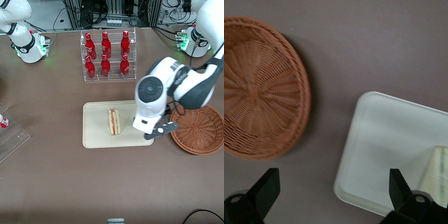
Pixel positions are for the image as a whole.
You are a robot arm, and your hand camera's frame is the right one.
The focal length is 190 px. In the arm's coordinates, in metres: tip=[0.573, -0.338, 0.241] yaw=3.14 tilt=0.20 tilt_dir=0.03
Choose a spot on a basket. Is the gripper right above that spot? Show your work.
Basket: pixel (248, 89)
Spot straight below the gripper: (366, 117)
Gap right in the image ~ -0.266 m
Gap up in the image ~ 0.060 m
Image right, in the arm's axes = (cos(yaw), sin(yaw)) = (cos(3.14), sin(3.14)) = (-1.000, 0.002)
Image up, in the arm's axes = (-sin(yaw), cos(yaw)) = (-0.002, -1.000)
Move = gap right * image right + gap up * image up = -0.266 * (-1.000, 0.002) + 0.060 * (-0.002, -1.000) = (0.266, -0.061) m
New position = tip + move = (0.573, -0.338) + (0.266, -0.061) = (0.839, -0.399) m
Length of the move = sqrt(0.266**2 + (-0.061)**2) = 0.273 m
Lined up (within 0.02 m)? 0.273 >= 0.02, so no
